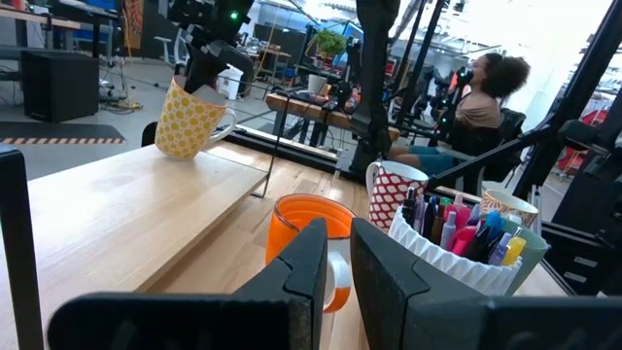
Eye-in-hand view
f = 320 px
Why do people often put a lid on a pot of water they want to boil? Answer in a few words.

To heat it faster

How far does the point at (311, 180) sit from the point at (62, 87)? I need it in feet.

It's about 10.0 ft.

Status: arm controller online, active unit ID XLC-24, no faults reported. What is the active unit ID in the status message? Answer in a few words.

XLC-24

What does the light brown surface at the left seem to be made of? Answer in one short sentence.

It seems to be made of wood.

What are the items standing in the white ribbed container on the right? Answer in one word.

Pens

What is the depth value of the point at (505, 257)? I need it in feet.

It's roughly 0.9 ft from the lens.

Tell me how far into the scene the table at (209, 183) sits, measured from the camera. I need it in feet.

Looks like 1.5 ft.

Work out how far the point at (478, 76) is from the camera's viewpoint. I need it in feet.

About 5.7 ft from the camera.

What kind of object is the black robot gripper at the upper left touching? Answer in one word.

Mug

